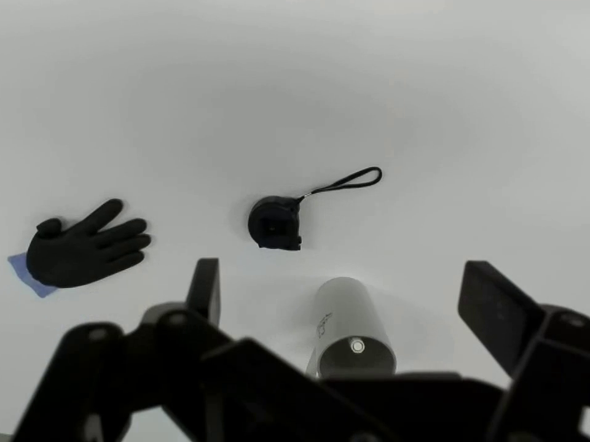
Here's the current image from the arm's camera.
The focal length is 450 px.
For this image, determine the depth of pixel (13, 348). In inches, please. 24.8 in
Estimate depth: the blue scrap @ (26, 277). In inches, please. 22.7 in
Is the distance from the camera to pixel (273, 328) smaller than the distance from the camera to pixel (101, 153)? no
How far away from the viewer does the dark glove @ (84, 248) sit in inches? 21.4 in
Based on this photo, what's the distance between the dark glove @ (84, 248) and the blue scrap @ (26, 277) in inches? 4.3 in
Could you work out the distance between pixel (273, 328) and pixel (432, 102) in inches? 13.9 in
